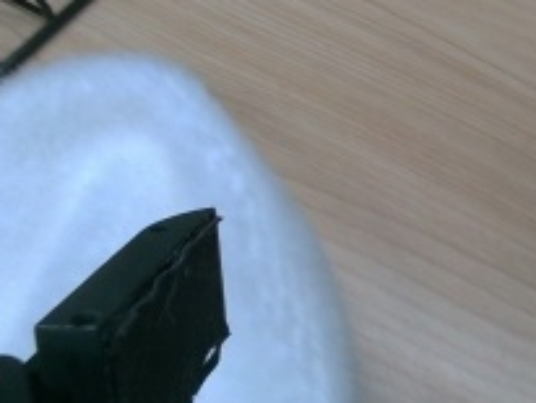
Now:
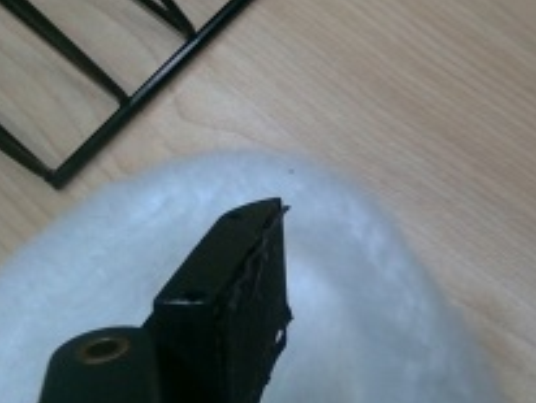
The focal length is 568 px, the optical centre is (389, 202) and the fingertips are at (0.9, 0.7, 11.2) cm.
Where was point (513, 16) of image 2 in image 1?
out of view
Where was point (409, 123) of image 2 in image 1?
[229, 63]
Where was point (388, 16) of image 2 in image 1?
out of view
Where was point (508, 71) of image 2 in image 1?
[301, 23]
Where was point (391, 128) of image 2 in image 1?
[214, 67]
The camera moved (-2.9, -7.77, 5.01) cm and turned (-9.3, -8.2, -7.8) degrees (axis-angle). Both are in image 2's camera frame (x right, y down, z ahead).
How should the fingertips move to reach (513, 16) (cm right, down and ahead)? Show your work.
Match in image 1: out of view, so can't triangulate
Depth ≈ 19.0 cm
Right of the camera = (x − centre x) × depth ÷ focal length = (513 − 389) × 19.0 ÷ 568 = 4.1 cm
Down from the camera = (y − centre y) × depth ÷ focal length = (16 − 202) × 19.0 ÷ 568 = -6.2 cm
From the fingertips = (right, down, depth) − fingertips = (4.1, -6.2, 19.0) − (0.9, 0.7, 11.2) = (3.2, -6.9, 7.8) cm
Is that point where the fingertips would close? no
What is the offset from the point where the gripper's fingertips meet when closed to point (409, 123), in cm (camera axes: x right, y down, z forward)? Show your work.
Match in image 1: (229, 63)
Lens distortion: small
With the camera's turn undone = (229, 63) rotated by (9.3, 8.2, 7.8) degrees = (334, -50)
Shift in y = -50 − 123 = -173 px
Pixels from centre = -50 − 202 = -252 px
Depth = (focal length × move down − pixels from centre × move ahead) ÷ shift = (568 × (-7.77) − (-252) × 5.01) ÷ (-173) = (-4413.36 − (-1262.52)) ÷ (-173) = -3150.84 ÷ (-173) = 18.2 cm
Right of the camera = (x − centre x) × depth ÷ focal length = (409 − 389) × 18.2 ÷ 568 = 0.6 cm
Down from the camera = (y − centre y) × depth ÷ focal length = (123 − 202) × 18.2 ÷ 568 = -2.5 cm
From the fingertips = (right, down, depth) − fingertips = (0.6, -2.5, 18.2) − (0.9, 0.7, 11.2) = (-0.3, -3.2, 7.0) cm
Is that point where the fingertips would close? no
